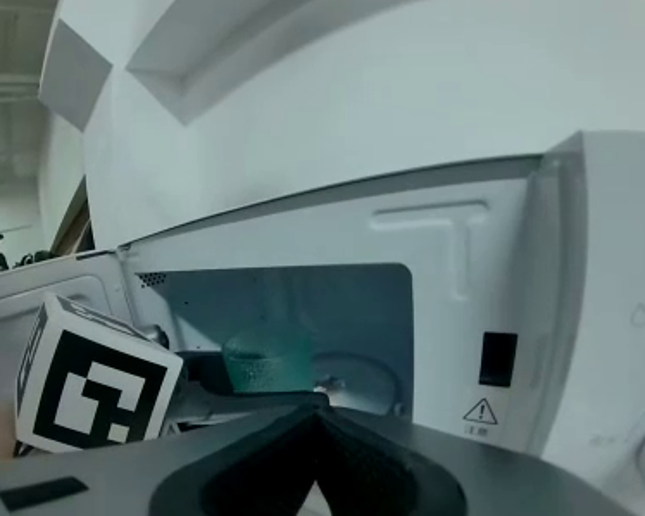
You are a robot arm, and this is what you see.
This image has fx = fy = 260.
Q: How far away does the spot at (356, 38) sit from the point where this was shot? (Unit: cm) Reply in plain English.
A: The depth of the spot at (356, 38) is 34.2 cm.
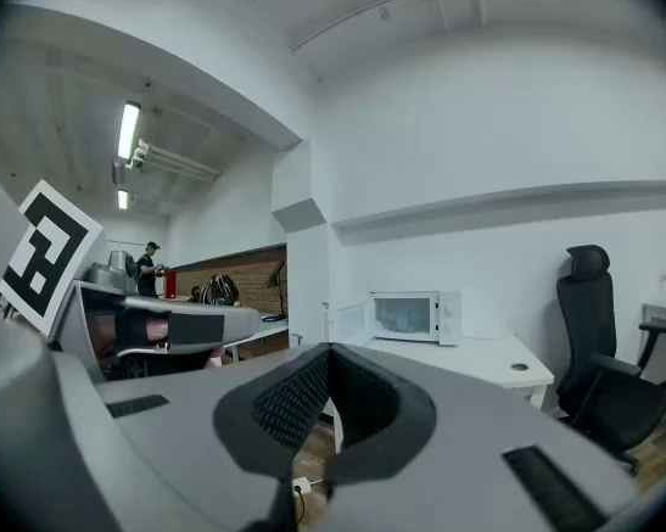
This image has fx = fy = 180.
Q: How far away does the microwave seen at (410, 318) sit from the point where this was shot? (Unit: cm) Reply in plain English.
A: The depth of the microwave seen at (410, 318) is 83.9 cm.
